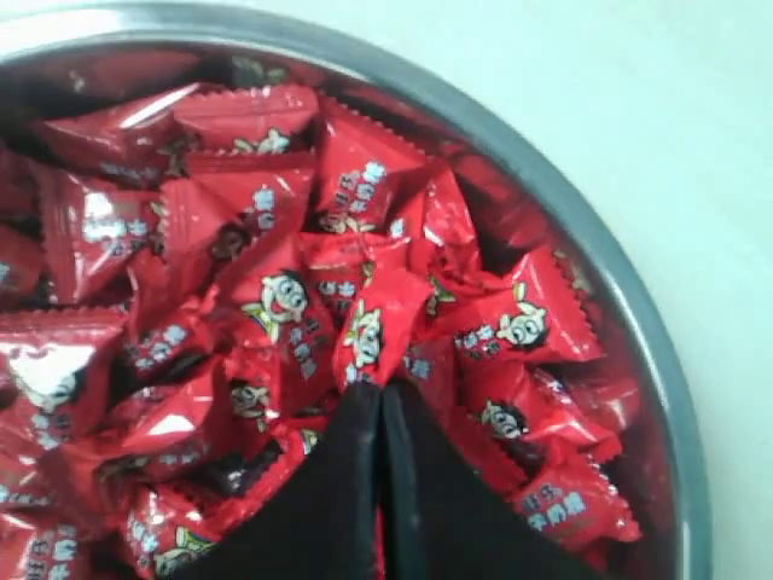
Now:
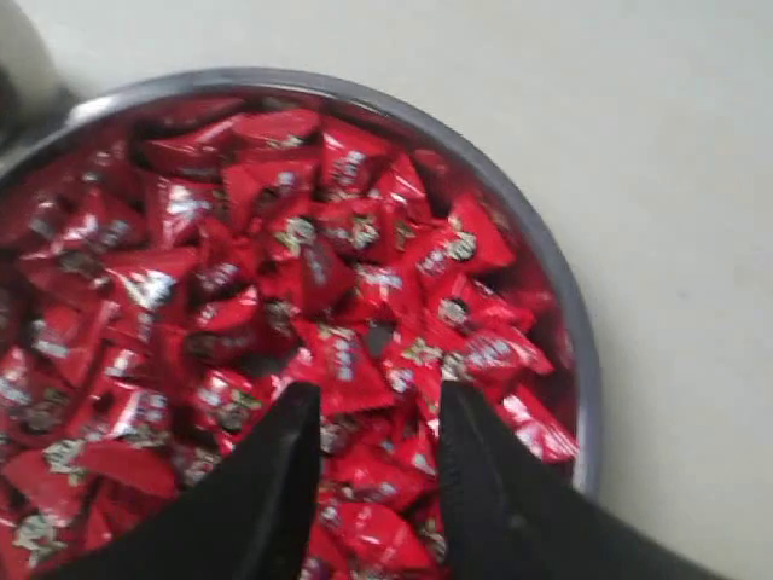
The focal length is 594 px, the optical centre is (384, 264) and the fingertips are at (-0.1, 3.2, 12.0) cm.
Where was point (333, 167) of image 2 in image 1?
[339, 184]
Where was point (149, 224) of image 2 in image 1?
[49, 255]
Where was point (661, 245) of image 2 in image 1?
out of view
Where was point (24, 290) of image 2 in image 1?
out of view
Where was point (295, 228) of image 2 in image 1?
[273, 294]
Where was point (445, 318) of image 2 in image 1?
[488, 426]
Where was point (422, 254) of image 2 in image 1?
[464, 328]
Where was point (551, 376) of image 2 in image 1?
[636, 540]
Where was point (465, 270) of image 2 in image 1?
[525, 360]
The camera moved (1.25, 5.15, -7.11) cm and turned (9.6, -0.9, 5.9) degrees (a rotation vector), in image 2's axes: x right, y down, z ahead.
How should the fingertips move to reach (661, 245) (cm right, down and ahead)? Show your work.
In image 1: out of view, so can't triangulate
Depth by eye ≈ 25.4 cm
Right of the camera = (x − centre x) × depth / focal length = (661 − 384) × 25.4 / 594 = 11.8 cm
Down from the camera = (y − centre y) × depth / focal length = (245 − 264) × 25.4 / 594 = -0.8 cm
From the fingertips = (right, down, depth) − fingertips = (11.8, -0.8, 25.4) − (-0.1, 3.2, 12.0) = (11.9, -4.0, 13.4) cm
Between the fingers? no
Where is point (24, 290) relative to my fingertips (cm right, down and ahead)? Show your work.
In image 1: out of view, so can't triangulate
Depth by eye ≈ 20.8 cm
Right of the camera ≈ -12.4 cm
Down from the camera ≈ 0.9 cm
From the fingertips = (right, down, depth) − fingertips = (-12.4, 0.9, 20.8) − (-0.1, 3.2, 12.0) = (-12.3, -2.3, 8.8) cm
Between the fingers? no
